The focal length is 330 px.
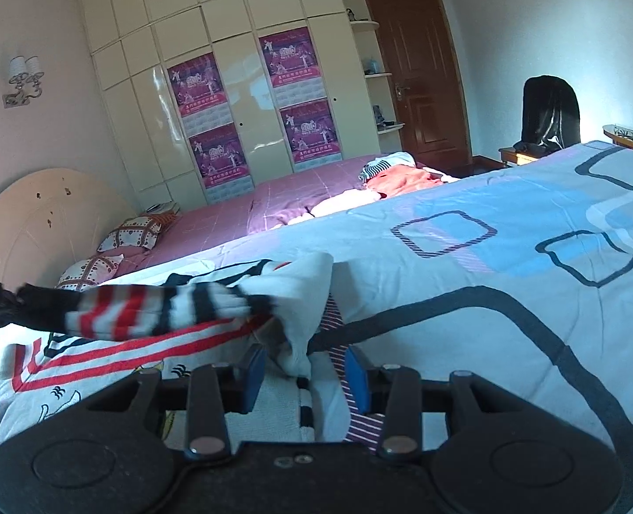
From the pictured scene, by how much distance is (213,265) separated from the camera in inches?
18.34

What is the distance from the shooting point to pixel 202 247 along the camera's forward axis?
1.412 meters

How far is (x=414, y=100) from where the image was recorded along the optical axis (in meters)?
2.875

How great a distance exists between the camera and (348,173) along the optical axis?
5.716 ft

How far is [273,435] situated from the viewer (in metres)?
0.194

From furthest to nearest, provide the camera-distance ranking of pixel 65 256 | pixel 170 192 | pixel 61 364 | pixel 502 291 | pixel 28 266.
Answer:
pixel 170 192
pixel 65 256
pixel 28 266
pixel 61 364
pixel 502 291

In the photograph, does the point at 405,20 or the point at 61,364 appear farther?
the point at 405,20

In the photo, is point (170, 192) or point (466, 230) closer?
point (466, 230)

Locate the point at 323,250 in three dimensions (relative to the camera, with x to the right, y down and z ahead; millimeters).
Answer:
(8, -8, 423)

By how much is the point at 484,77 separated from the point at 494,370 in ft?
10.862

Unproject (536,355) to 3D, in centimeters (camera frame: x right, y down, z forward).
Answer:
(16.6, 7.0, 19.5)

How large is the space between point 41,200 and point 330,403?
175.1 centimetres

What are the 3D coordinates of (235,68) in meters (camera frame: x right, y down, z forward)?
(-0.602, -1.453, 2.134)

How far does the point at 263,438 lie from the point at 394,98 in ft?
10.606

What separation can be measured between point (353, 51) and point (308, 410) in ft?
8.771

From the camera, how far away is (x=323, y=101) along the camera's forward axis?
7.784 feet

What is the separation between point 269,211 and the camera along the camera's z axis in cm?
140.5

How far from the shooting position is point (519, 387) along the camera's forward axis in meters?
0.179

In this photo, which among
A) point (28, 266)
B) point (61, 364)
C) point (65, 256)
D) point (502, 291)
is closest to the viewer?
point (502, 291)

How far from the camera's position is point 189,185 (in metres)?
2.458

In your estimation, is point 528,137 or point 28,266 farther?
point 528,137

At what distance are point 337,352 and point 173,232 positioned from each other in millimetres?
1734

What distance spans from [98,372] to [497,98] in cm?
335.9
